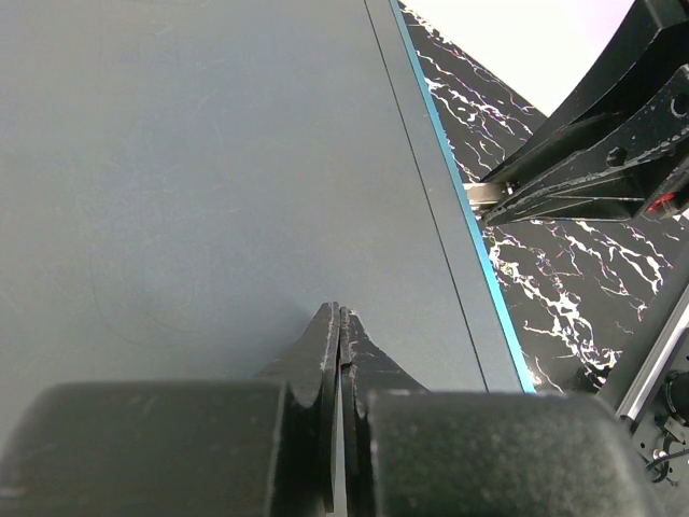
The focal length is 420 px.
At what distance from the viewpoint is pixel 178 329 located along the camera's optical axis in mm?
168

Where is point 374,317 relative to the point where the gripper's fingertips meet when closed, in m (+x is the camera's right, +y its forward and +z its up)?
(0.014, 0.030, -0.004)

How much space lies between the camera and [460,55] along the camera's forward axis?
0.68 metres

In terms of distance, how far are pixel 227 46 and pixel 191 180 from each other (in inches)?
3.46

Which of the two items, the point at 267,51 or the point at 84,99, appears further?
the point at 267,51

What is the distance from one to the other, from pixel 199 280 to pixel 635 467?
168 mm

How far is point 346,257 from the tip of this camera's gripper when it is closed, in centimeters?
4.5

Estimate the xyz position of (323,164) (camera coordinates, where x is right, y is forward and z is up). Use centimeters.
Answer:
(-1.1, 20.7, 4.8)

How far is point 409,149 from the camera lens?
0.22 meters

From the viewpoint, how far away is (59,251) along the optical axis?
17.5 centimetres

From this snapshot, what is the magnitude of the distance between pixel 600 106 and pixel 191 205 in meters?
0.20

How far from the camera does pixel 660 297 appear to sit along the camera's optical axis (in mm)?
586

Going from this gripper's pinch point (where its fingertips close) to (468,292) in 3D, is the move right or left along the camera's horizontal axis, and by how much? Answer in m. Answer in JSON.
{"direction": "right", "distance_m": 0.057}

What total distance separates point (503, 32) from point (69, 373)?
0.76 m

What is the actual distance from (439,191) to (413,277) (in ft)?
0.16

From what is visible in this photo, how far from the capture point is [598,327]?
55.4 centimetres

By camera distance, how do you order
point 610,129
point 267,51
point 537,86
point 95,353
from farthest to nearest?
point 537,86, point 267,51, point 610,129, point 95,353

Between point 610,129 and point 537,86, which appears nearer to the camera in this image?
point 610,129

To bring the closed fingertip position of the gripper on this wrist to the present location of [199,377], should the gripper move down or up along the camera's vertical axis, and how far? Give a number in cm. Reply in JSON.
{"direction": "down", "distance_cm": 2.5}

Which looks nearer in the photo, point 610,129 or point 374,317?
point 374,317

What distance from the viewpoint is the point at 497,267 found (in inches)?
22.08

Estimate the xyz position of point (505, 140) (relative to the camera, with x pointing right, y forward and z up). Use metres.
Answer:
(0.242, 0.633, 0.185)

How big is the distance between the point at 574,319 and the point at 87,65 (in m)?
0.58

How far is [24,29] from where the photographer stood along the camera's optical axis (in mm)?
217

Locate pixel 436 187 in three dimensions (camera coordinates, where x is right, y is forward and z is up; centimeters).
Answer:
(4.5, 20.9, 3.7)

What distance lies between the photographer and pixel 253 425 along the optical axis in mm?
32

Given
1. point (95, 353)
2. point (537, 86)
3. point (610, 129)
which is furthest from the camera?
point (537, 86)
